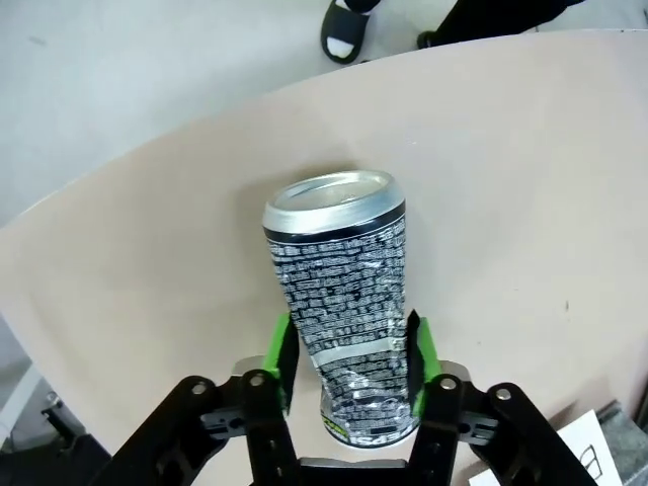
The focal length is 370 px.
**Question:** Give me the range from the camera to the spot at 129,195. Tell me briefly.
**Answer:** Roughly 14.2 cm from the viewpoint.

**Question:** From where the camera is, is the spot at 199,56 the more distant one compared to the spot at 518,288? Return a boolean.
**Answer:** True

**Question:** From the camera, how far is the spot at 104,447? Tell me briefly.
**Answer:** I'd say 19.0 cm.

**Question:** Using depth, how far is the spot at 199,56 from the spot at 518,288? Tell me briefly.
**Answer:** About 92.7 cm, straight-line.

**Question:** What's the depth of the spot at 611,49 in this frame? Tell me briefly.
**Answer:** Somewhere near 14.8 cm.

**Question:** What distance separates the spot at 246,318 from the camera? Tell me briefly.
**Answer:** The depth is 17.1 cm.

